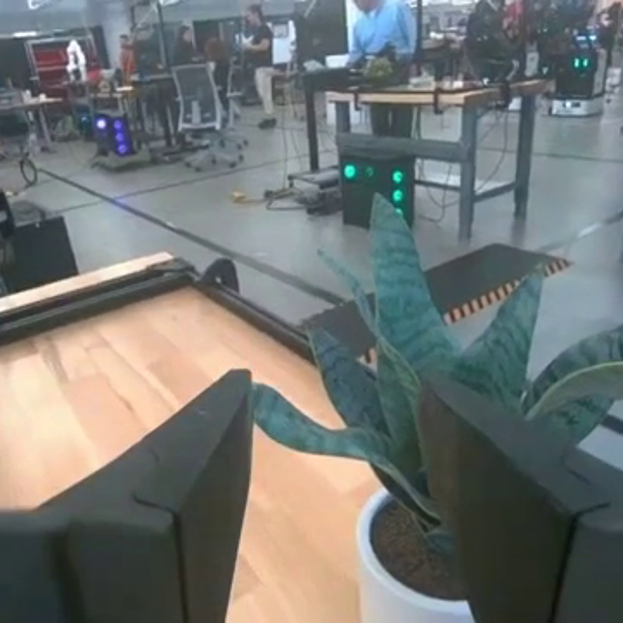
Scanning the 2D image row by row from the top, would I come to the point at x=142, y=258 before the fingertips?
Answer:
yes
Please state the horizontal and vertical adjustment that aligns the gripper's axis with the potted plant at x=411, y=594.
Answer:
5.1 cm right, 17.7 cm down
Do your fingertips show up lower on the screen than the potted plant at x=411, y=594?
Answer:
no
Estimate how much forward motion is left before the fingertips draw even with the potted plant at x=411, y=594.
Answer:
about 11.6 cm
